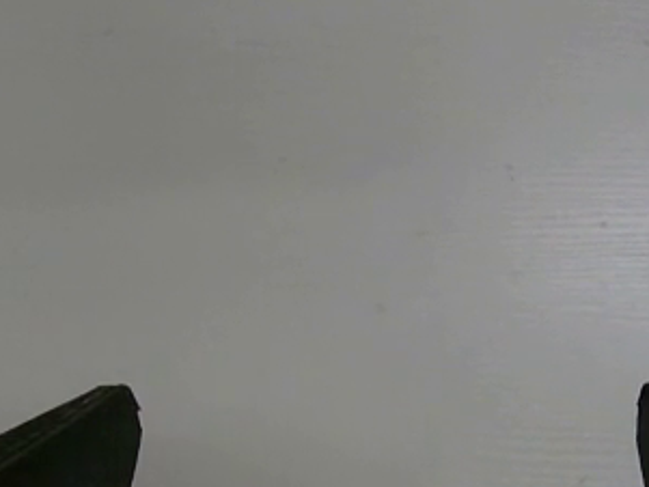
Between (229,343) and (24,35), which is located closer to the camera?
(229,343)

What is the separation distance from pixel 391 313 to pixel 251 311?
61mm

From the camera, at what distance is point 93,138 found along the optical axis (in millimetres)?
391

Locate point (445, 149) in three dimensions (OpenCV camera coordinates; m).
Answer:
(0.053, -0.041, 0.371)

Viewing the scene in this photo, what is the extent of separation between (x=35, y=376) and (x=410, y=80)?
0.210 metres

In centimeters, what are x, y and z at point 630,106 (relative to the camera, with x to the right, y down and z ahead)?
(13.4, -6.0, 36.3)

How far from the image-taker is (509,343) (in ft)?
1.172

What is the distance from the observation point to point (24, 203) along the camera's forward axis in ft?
1.285

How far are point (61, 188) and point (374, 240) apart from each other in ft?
0.462

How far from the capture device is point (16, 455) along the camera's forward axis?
11.1cm

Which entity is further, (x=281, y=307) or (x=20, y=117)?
(x=20, y=117)

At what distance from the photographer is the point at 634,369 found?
349 mm

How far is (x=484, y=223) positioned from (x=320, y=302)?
0.079 metres

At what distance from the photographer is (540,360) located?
35.5cm

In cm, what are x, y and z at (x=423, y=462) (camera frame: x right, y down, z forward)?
(4.3, 9.4, 35.6)

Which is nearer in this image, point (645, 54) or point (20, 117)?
point (645, 54)

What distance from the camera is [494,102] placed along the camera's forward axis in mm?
371

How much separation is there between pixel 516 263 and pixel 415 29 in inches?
4.46

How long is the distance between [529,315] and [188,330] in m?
0.149

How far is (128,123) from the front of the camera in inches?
15.37

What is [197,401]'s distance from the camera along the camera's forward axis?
0.371m
